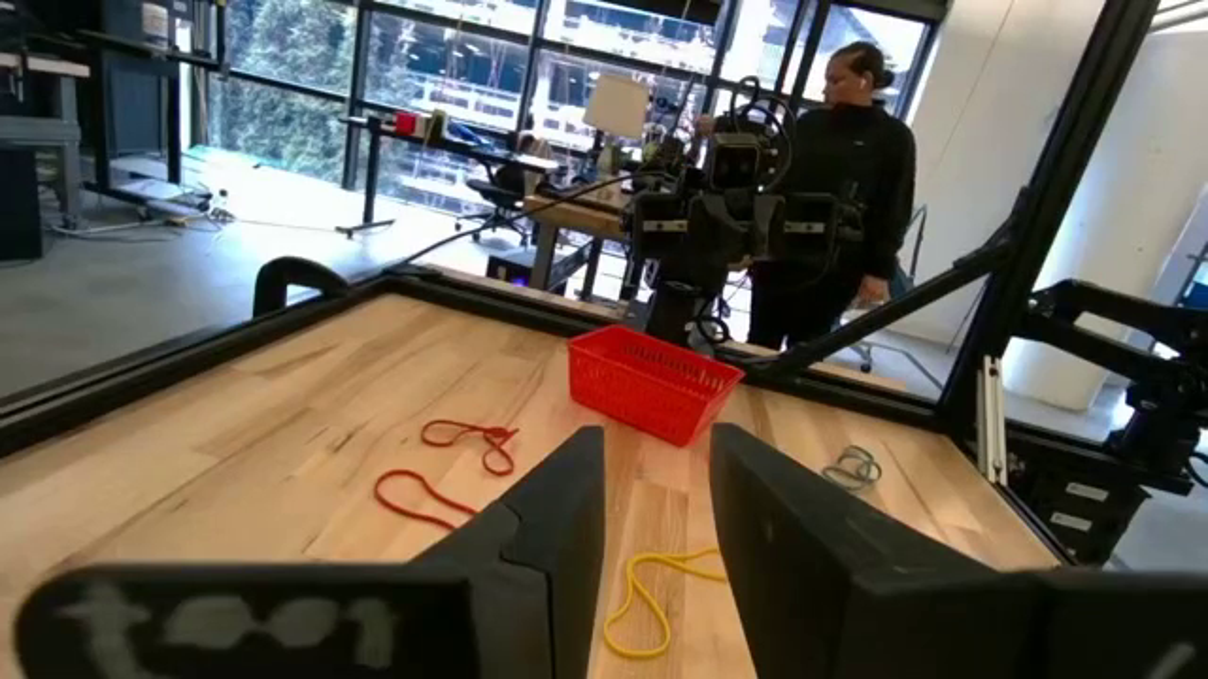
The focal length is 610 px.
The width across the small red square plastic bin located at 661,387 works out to 14.8 cm.
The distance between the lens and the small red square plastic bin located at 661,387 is 54.6 cm.
